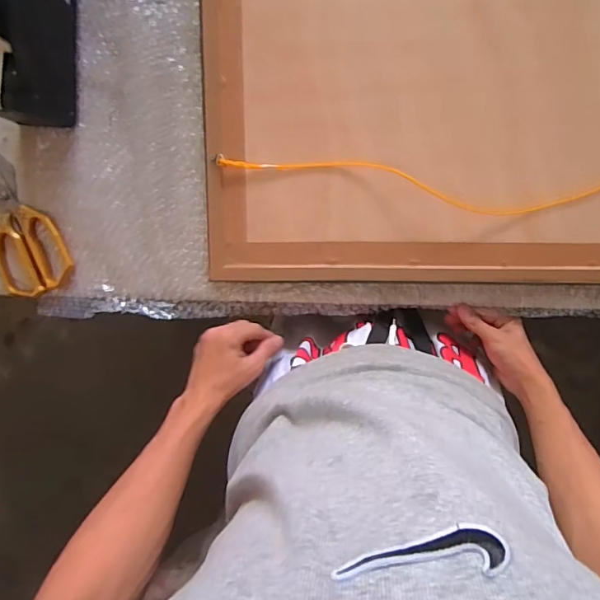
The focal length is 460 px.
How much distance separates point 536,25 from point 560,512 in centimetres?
49.8

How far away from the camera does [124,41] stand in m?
0.55

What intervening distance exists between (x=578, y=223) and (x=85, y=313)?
2.030 ft

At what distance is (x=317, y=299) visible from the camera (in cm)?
58.8

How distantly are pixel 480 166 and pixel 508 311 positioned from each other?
0.19 metres

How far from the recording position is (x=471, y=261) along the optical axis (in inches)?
20.99

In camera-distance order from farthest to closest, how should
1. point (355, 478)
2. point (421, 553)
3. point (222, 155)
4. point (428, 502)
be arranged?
1. point (222, 155)
2. point (355, 478)
3. point (428, 502)
4. point (421, 553)

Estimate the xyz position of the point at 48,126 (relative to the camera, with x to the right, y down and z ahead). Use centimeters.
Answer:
(-31.2, -22.1, 59.3)

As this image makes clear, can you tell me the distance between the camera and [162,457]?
0.48 m

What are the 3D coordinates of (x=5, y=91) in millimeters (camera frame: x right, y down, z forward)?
(-320, -233, 521)

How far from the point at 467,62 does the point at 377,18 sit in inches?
4.57

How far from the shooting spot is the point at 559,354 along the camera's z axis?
149.3 centimetres

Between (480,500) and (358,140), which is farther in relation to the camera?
(358,140)

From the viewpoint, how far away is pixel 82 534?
41.9 cm

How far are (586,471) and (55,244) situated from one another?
2.178ft

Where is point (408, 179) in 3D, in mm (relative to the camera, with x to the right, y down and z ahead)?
(129, -144, 519)

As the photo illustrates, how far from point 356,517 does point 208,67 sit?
50.4 centimetres

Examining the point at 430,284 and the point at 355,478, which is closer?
the point at 355,478

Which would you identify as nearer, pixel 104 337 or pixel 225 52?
pixel 225 52

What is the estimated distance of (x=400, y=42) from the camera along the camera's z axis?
0.49 m

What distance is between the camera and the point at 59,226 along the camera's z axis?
2.071 ft

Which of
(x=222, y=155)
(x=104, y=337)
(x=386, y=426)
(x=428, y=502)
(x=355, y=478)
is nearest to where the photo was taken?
(x=428, y=502)

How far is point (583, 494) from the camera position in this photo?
0.40 metres
